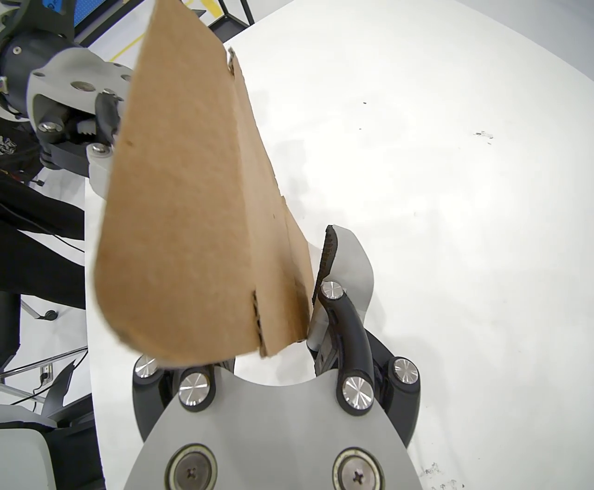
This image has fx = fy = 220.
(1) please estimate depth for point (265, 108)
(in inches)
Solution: Looks like 11.0 in.
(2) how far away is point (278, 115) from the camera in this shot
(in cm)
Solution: Close to 26.7 cm.
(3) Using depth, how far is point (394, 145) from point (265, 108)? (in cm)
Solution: About 16.7 cm, straight-line.
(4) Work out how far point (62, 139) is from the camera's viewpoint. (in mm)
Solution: The depth is 100 mm.
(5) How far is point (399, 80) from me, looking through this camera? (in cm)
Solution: Maybe 22.9 cm.
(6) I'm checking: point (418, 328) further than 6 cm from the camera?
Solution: Yep
